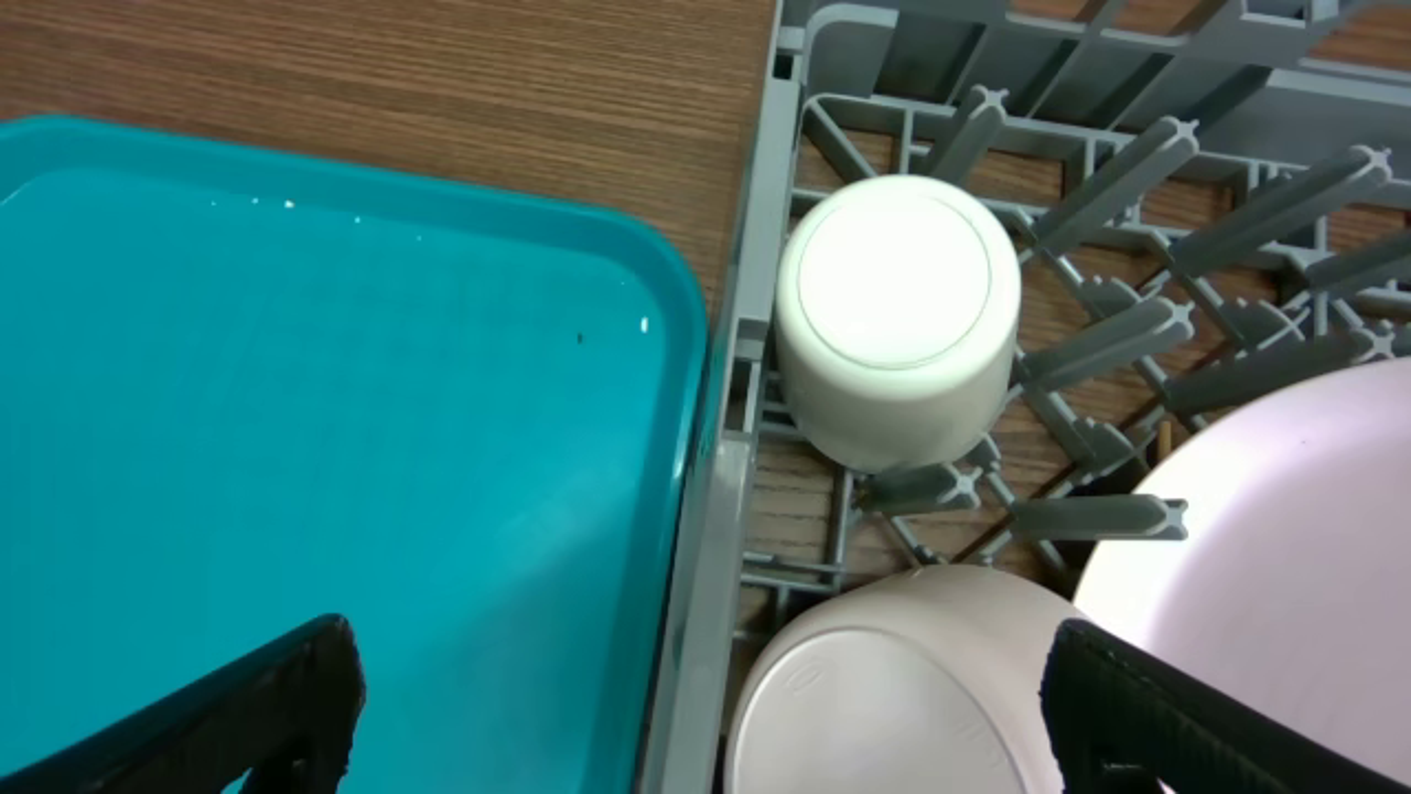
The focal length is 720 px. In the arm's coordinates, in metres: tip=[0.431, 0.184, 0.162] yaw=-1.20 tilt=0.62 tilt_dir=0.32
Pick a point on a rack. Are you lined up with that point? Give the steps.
Rack: at (737, 444)
Where the gripper would land if it went straight down: (690, 607)
Error right in the picture ~ 0.011 m
Error up in the picture ~ 0.037 m
Picture right, in the arm's axes = (cos(yaw), sin(yaw)) = (cos(-1.20), sin(-1.20)) = (0.362, -0.932)
Picture up, in the arm's axes = (-sin(yaw), cos(yaw)) = (0.932, 0.362)
Move = error right * picture right + error up * picture up = 0.011 * (0.362, -0.932) + 0.037 * (0.932, 0.362) = (0.038, 0.003) m
Target = tip + move = (0.431, 0.184) + (0.038, 0.003) = (0.469, 0.187) m
Distance to move = sqrt(0.038**2 + 0.003**2) = 0.038 m
Lined up (within 0.02 m)? 0.038 >= 0.02, so no
